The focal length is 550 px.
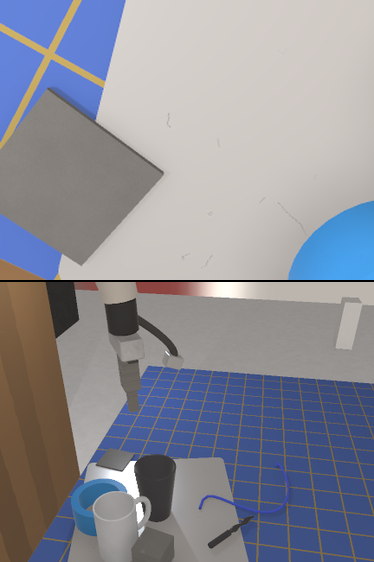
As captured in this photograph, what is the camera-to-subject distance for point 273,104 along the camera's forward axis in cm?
24.6

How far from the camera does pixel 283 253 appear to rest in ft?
0.908

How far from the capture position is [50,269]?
11.00 inches

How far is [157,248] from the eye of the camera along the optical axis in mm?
274

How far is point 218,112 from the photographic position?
0.812ft

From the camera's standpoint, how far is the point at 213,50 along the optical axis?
9.32 inches

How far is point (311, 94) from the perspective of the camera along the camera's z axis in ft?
0.803
